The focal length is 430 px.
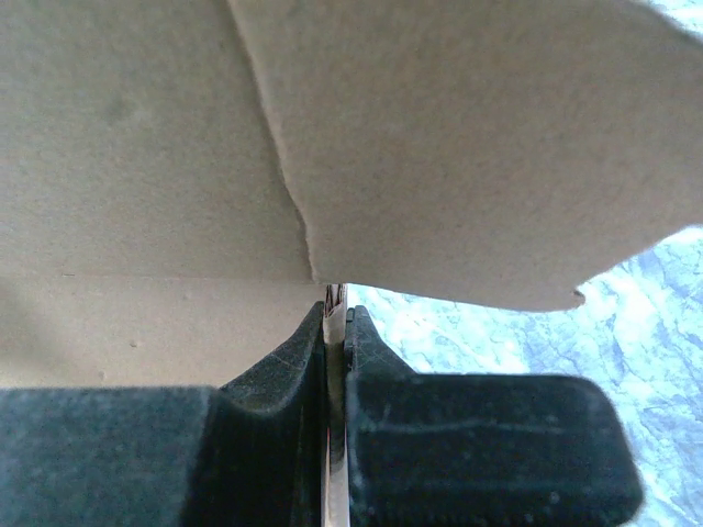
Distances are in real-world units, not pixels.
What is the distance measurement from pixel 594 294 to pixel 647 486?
0.09m

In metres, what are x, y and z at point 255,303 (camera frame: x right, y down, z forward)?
(-0.039, 0.016, 0.160)

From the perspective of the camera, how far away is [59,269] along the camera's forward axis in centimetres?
15.6

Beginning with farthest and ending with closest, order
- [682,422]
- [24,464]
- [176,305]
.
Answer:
[682,422], [176,305], [24,464]

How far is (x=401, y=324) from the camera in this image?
0.24 m

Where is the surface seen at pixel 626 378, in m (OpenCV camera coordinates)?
(0.123, 0.055, 0.198)

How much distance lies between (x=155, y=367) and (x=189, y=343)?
0.070 feet

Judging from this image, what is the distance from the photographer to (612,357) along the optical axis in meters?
0.20

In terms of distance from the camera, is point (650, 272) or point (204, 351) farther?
point (650, 272)

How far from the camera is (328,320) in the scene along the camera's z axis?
12.4 cm

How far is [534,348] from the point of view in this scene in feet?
0.69

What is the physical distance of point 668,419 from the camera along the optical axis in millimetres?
192

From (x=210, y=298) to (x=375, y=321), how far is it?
10.4 cm

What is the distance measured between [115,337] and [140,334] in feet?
0.04

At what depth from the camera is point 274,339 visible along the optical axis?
0.543 feet

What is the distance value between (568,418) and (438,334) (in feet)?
0.65

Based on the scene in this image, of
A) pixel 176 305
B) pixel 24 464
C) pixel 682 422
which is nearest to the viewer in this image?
pixel 24 464

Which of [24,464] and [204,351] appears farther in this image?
[204,351]

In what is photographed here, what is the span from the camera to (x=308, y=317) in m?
0.12

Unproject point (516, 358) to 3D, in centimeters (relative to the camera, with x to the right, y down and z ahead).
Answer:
(7.8, 4.9, 21.5)

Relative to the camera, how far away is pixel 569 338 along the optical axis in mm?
207

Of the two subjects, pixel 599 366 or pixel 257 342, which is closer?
pixel 257 342

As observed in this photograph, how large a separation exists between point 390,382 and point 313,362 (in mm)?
59
